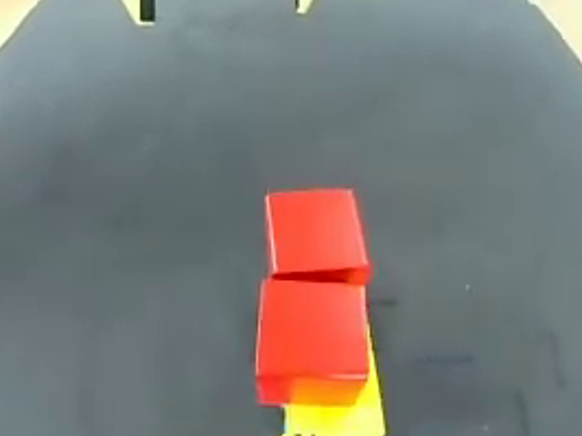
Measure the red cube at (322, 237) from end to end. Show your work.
Physical span ≈ 2.9 cm
Endpoints: (267, 240), (361, 235)
Span in pixels = sqrt((361 - 267)^2 + (240 - 235)^2) = 94 px
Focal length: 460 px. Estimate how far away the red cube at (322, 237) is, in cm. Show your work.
Depth = focal length * physical span / span in pixels = 460 * 2.9 / 94 = 14.2 cm
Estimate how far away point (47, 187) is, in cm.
29.0
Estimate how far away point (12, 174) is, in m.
0.29
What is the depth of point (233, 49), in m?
0.39
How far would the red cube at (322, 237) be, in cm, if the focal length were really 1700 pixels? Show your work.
Depth = focal length * physical span / span in pixels = 1700 * 2.9 / 94 = 52.4 cm
